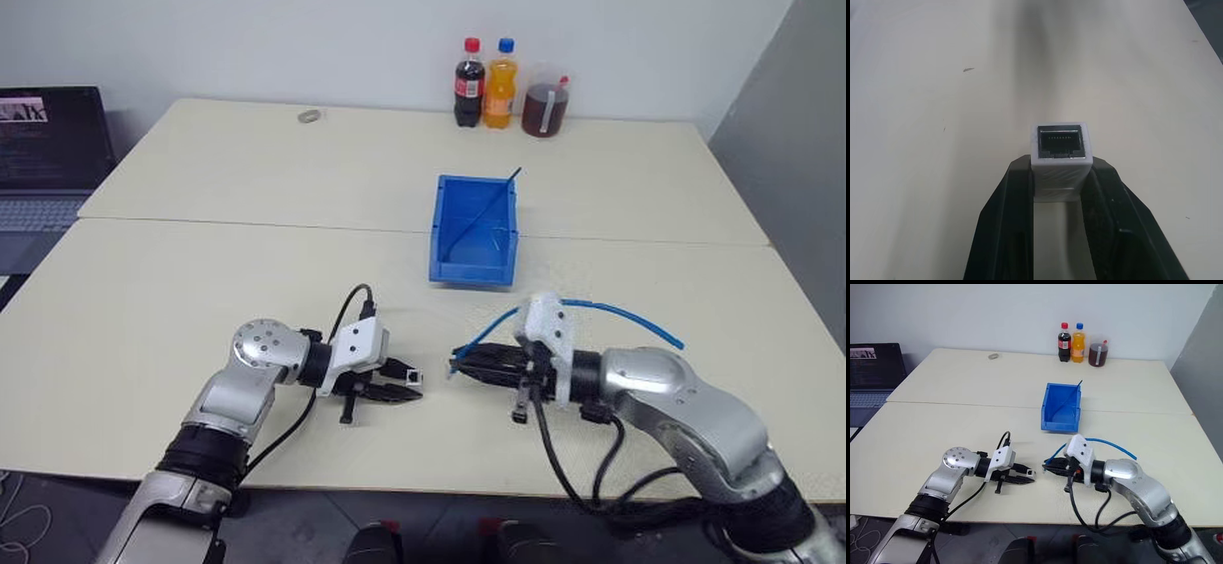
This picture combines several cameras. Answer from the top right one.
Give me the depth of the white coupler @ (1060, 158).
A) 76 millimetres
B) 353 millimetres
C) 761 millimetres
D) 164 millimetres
A
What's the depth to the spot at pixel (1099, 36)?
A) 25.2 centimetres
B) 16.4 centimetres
B
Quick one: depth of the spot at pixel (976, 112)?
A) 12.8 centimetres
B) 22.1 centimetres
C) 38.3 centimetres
A
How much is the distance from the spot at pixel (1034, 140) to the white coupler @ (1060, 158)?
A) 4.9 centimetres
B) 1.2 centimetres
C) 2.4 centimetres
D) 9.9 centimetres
B
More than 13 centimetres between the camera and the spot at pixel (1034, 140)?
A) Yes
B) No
B
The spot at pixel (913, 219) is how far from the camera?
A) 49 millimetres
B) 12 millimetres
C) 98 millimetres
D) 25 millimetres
C
